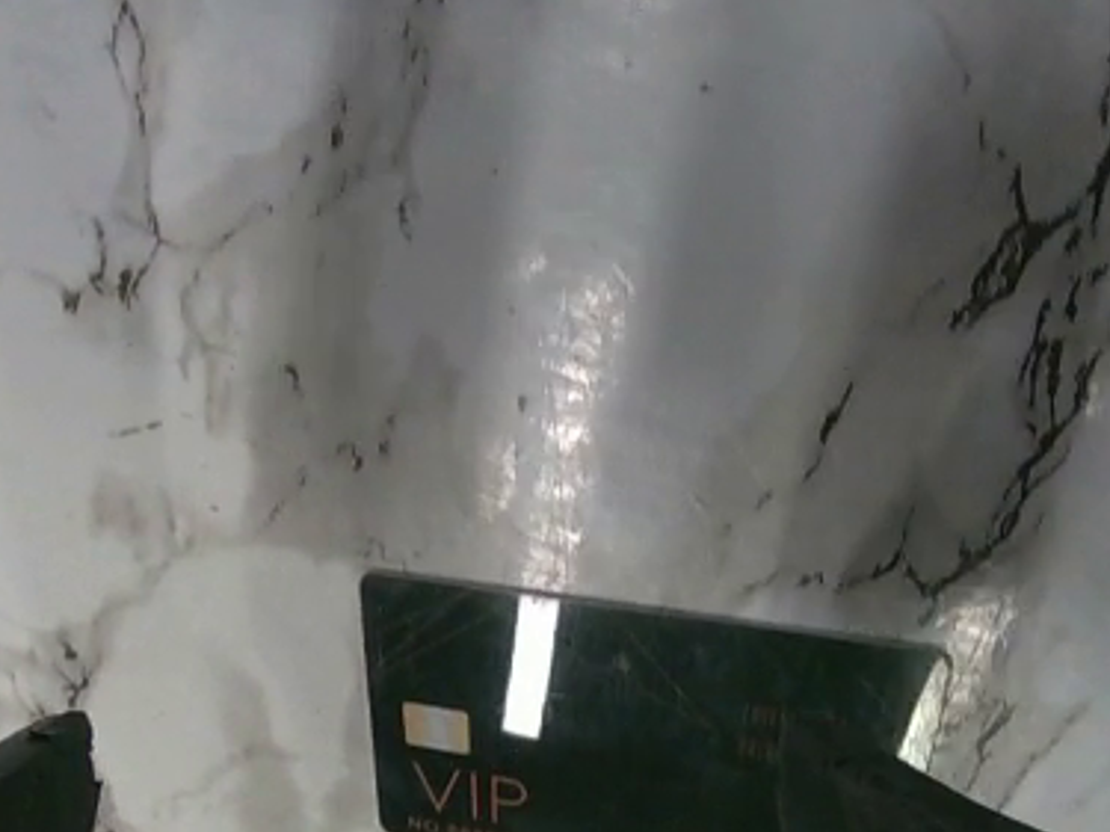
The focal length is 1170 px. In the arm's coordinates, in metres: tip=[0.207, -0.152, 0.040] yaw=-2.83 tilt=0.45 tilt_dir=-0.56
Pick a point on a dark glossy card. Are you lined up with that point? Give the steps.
Dark glossy card: at (599, 738)
Where the gripper would land: (501, 624)
Offset right in the image ≈ 0.015 m
Offset up in the image ≈ -0.019 m
Image right, in the arm's axes = (cos(yaw), sin(yaw)) = (cos(-2.83), sin(-2.83)) = (-0.952, -0.307)
Image up, in the arm's axes = (-sin(yaw), cos(yaw)) = (0.307, -0.952)
Move = offset right · image right + offset up · image up = 0.015 · (-0.952, -0.307) + (-0.019) · (0.307, -0.952) = (-0.020, 0.013) m
New position = tip + move = (0.207, -0.152) + (-0.020, 0.013) = (0.187, -0.139) m
Length of the move = √((-0.020)² + 0.013²) = 0.024 m
Lined up (within 0.02 m)? 0.024 ≥ 0.02, so no
